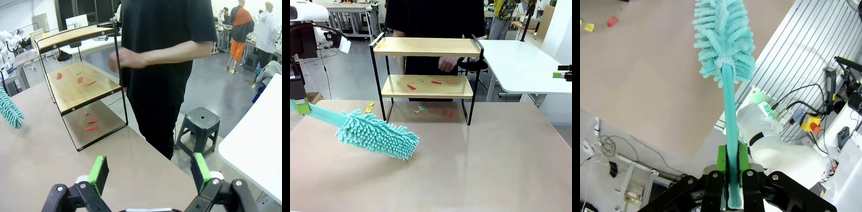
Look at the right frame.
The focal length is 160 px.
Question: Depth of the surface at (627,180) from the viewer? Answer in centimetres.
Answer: 142.5 cm, roughly.

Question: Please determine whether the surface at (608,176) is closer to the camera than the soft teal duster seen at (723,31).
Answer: Nope

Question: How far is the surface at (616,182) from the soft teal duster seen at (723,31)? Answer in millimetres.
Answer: Roughly 2667 mm.

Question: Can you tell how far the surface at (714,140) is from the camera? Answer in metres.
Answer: About 1.581 m from the camera.

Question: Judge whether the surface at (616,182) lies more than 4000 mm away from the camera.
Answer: Nope

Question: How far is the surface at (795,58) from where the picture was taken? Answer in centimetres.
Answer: 56.9 cm from the camera.

